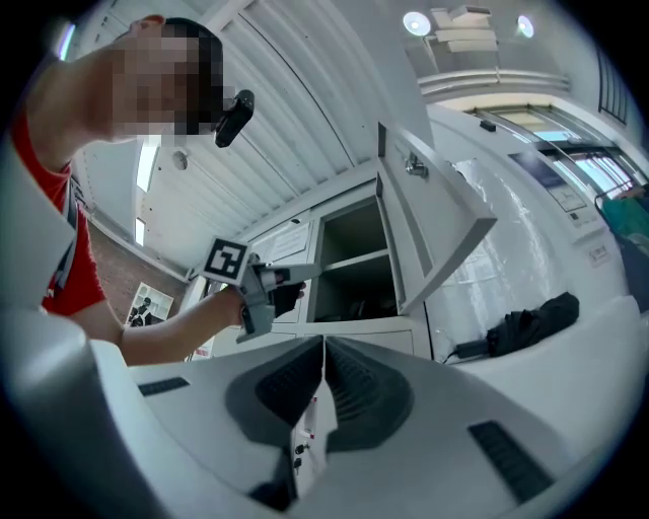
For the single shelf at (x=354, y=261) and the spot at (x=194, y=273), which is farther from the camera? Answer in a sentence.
In this photo, of the single shelf at (x=354, y=261) and the spot at (x=194, y=273), the more distant one is the spot at (x=194, y=273).
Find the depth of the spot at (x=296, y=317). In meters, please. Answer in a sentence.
The spot at (x=296, y=317) lies at roughly 0.425 meters from the camera.
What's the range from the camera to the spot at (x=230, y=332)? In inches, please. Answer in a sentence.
The distance from the camera to the spot at (x=230, y=332) is 22.2 inches.
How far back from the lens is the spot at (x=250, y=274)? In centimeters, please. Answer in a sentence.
Seen from the camera, the spot at (x=250, y=274) lies at a depth of 20.3 centimeters.
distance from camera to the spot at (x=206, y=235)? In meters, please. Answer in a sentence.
Seen from the camera, the spot at (x=206, y=235) lies at a depth of 2.462 meters.
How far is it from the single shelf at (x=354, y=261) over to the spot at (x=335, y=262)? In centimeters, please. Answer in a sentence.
The distance from the single shelf at (x=354, y=261) to the spot at (x=335, y=262) is 13.7 centimeters.
